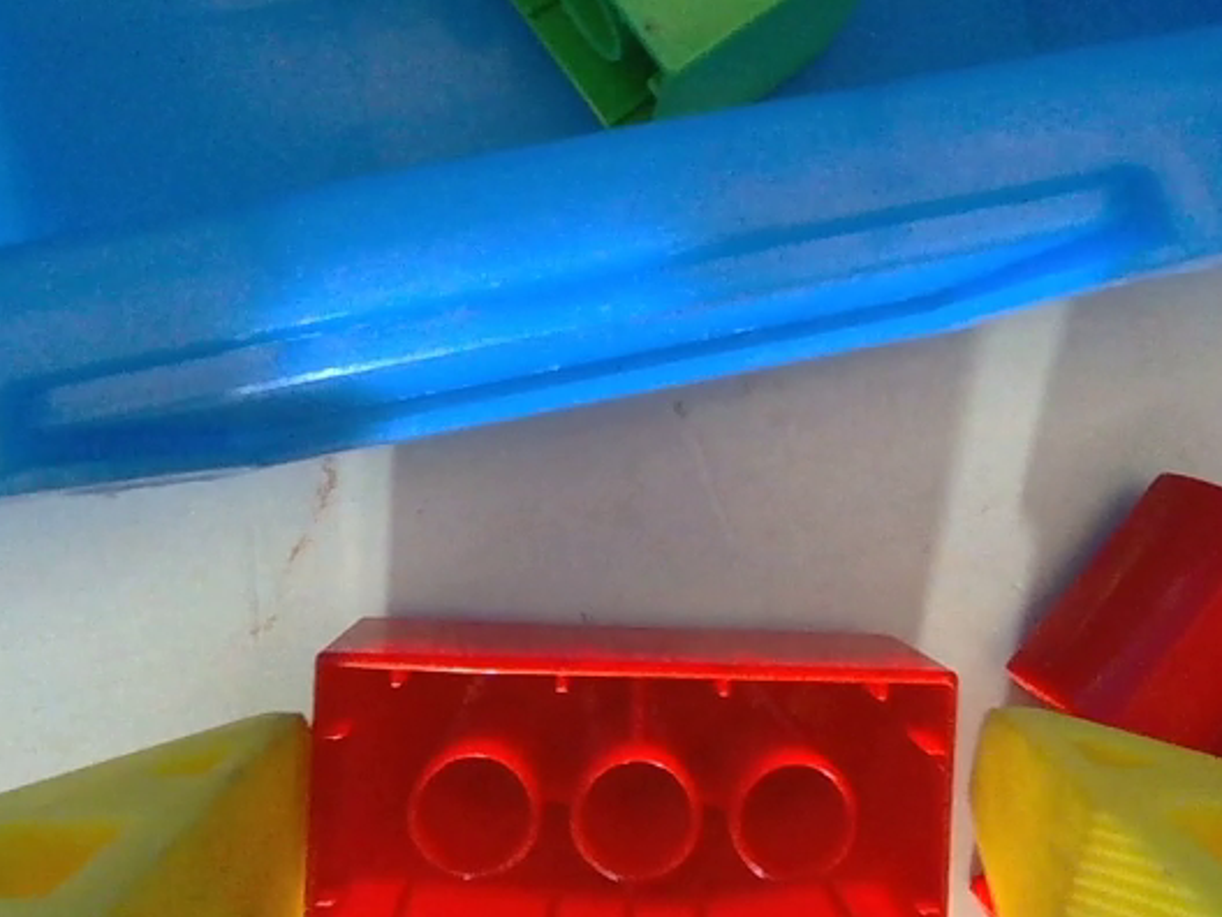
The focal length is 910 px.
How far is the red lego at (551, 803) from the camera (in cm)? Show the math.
Actual span ≈ 6.3 cm
Endpoints: (310, 795), (946, 818)
Span in the image = √((946 − 310)² + (818 − 795)²) = 636 px
Depth = focal length × actual span ÷ span in the image = 910 × 6.3 ÷ 636 = 9.0 cm
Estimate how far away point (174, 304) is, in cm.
5.7
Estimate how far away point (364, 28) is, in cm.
10.7
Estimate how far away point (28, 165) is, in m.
0.103
